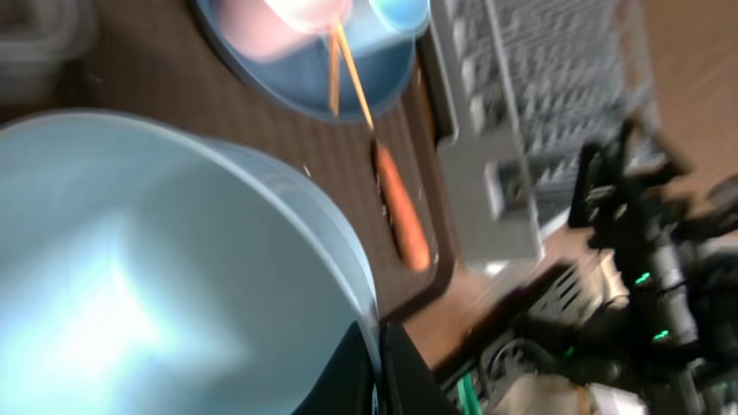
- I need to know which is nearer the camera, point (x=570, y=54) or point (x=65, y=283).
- Point (x=65, y=283)
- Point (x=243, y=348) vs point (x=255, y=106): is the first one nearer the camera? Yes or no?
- Yes
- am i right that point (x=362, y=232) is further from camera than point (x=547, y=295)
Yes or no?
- No
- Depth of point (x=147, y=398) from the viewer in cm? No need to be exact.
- About 13 cm
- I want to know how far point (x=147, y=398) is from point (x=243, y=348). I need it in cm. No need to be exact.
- About 4 cm
